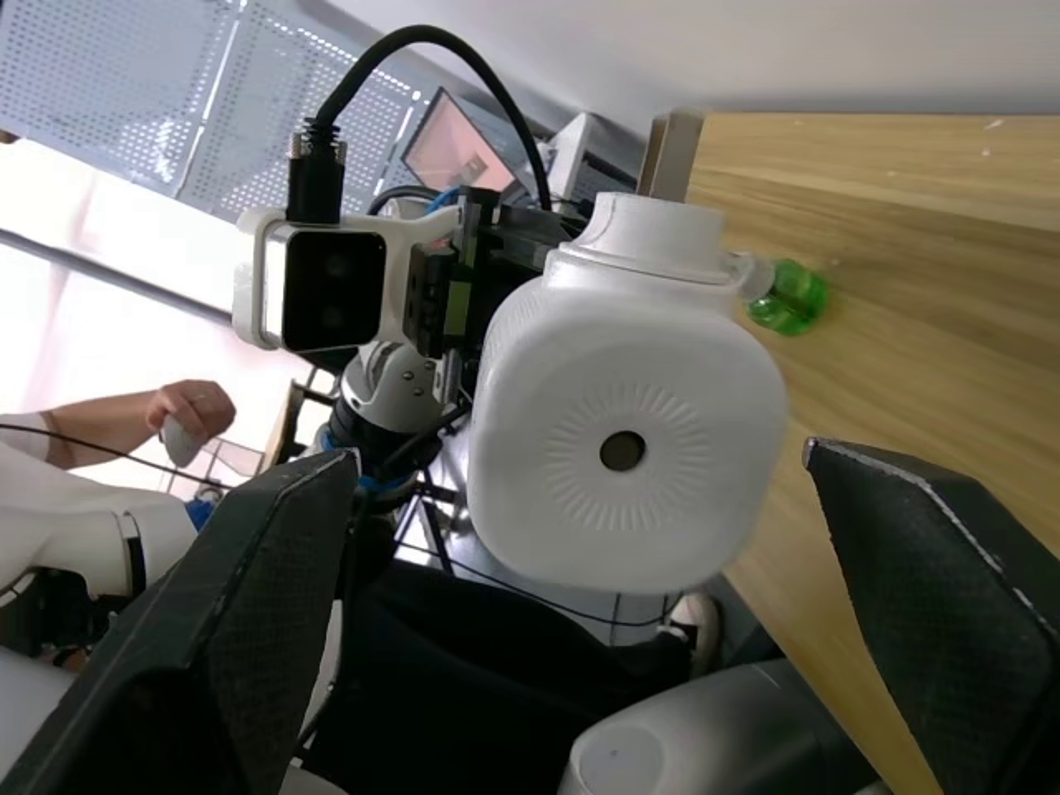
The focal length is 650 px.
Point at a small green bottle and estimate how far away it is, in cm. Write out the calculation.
Position in the image: (792, 305)
Edge pixels: (772, 328), (809, 270)
Size in pixels = √((809 − 772)² + (328 − 270)²) = 69 px
Real size ≈ 4.2 cm
Distance from the camera = focal length × real size ÷ size in pixels = 650 × 4.2 ÷ 69 = 39.6 cm
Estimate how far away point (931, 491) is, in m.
0.073
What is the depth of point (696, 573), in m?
0.121
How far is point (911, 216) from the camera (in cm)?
36.5
